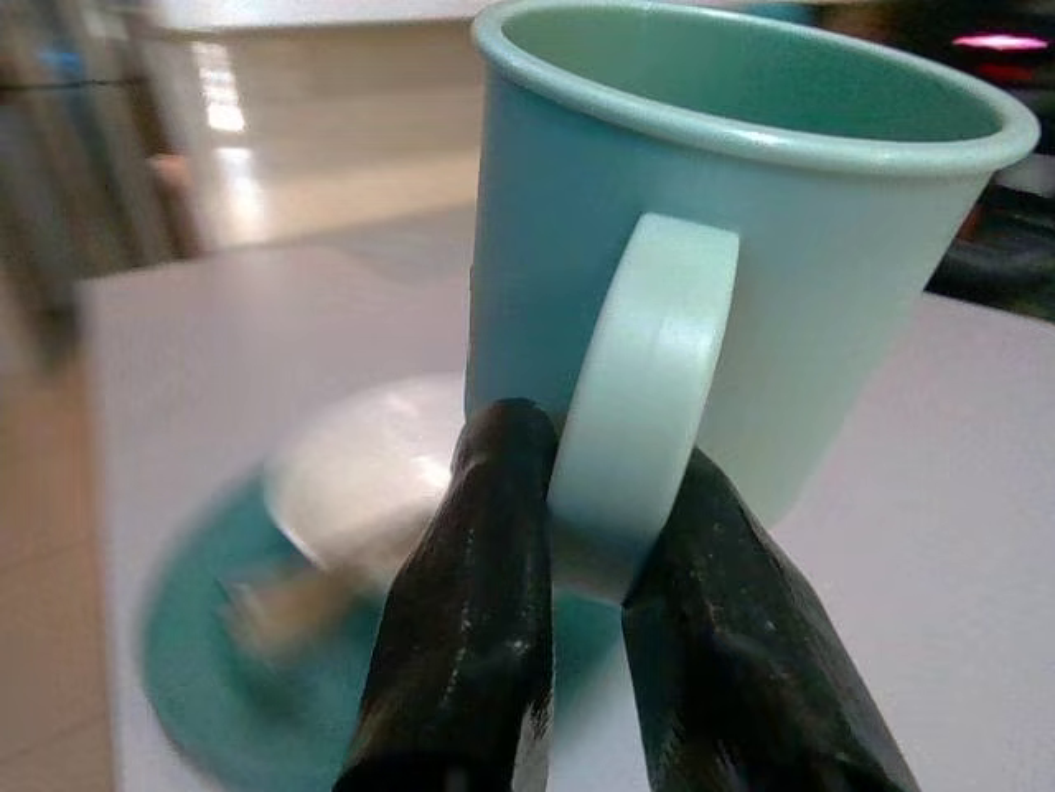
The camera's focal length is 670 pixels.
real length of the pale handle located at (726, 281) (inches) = 1.7
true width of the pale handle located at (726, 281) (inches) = 0.5
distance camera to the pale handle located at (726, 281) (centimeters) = 7.4
